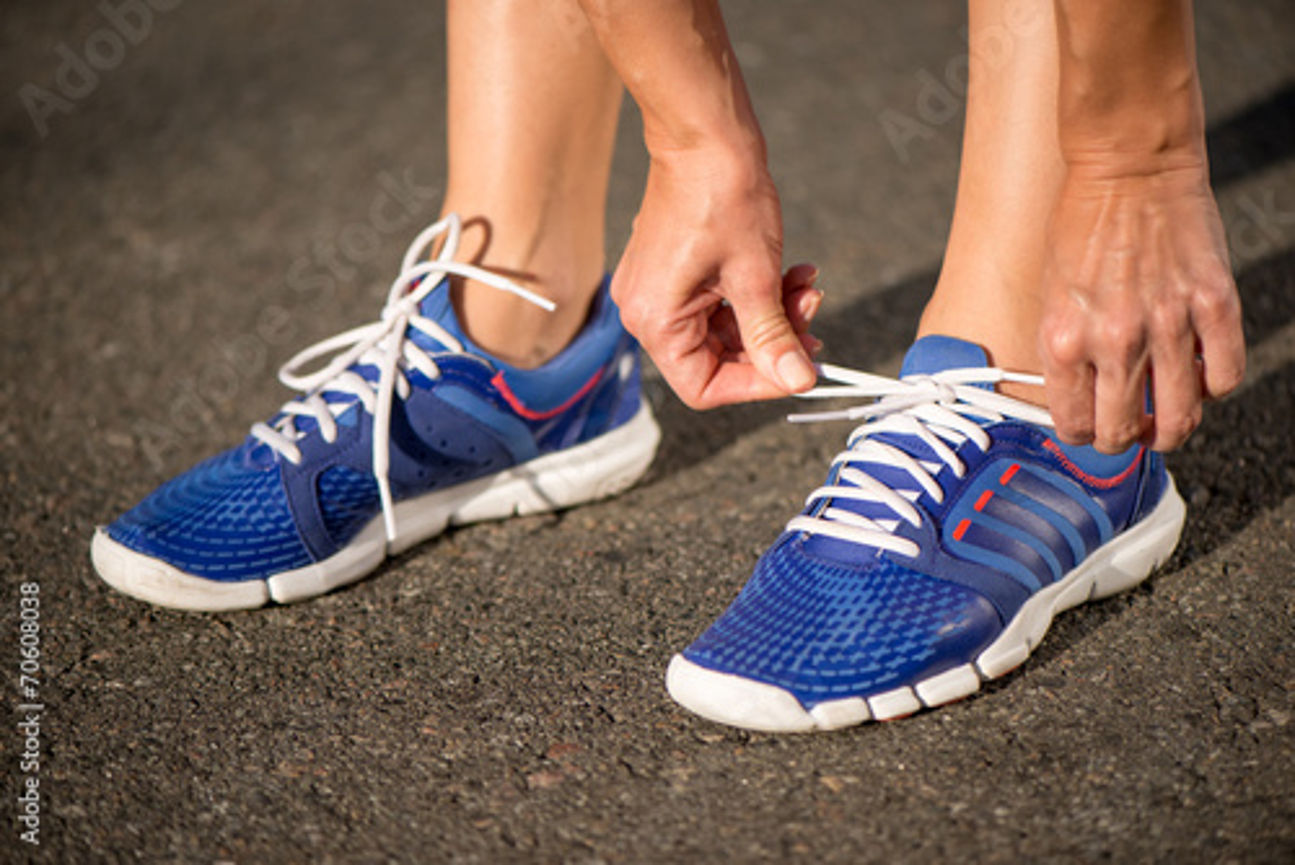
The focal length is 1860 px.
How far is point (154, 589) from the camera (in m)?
0.747
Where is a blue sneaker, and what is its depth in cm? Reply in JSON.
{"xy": [387, 451], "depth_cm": 76.3}
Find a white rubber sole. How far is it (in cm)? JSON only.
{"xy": [413, 524], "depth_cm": 79.8}
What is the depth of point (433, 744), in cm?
68.7
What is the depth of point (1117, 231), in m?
0.636
